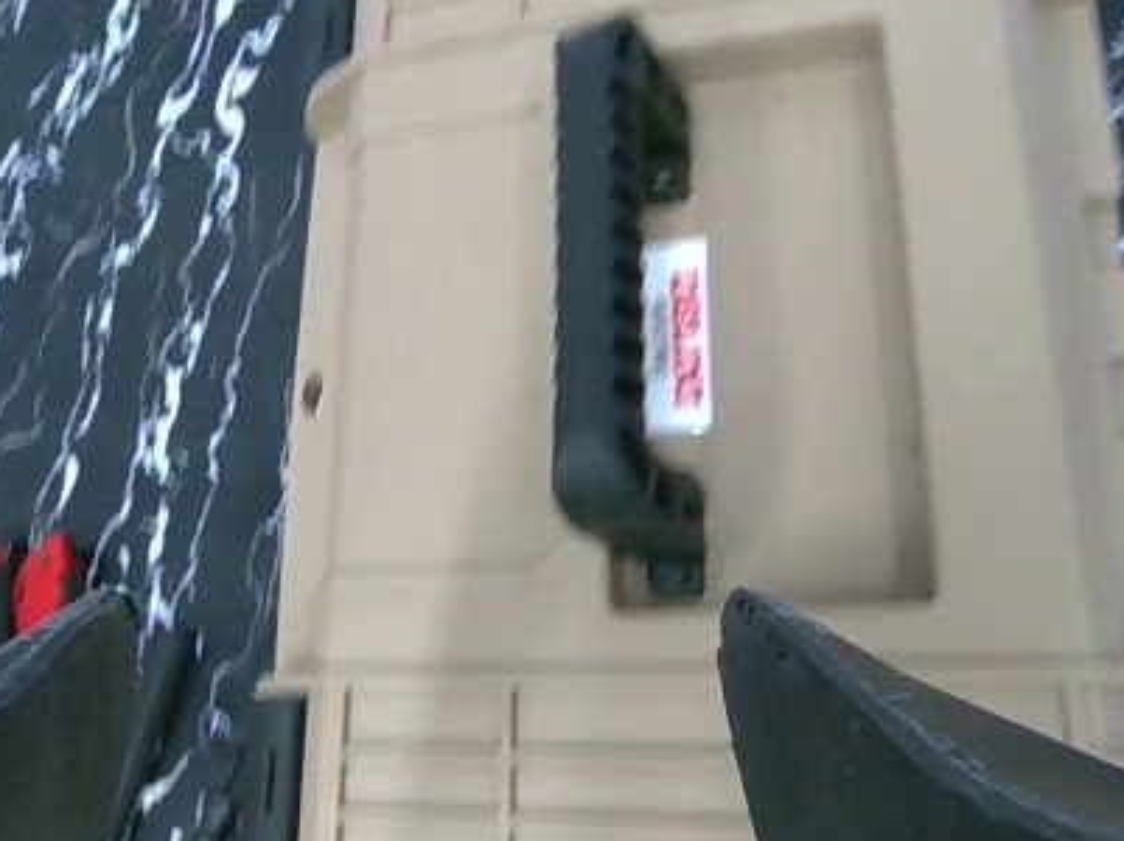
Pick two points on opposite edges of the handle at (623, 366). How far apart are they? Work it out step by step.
True span ≈ 13.7 cm
Edges: (611, 21), (630, 559)
Apparent span = √((630 - 611)² + (559 - 21)²) = 538 px
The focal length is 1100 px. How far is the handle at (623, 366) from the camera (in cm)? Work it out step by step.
Depth = focal length × true span / apparent span = 1100 × 13.7 / 538 = 28.0 cm
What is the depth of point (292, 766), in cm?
30.2
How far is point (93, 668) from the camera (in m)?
0.127
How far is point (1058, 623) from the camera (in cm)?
25.0
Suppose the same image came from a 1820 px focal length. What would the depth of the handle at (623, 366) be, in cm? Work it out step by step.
Depth = focal length × true span / apparent span = 1820 × 13.7 / 538 = 46.3 cm
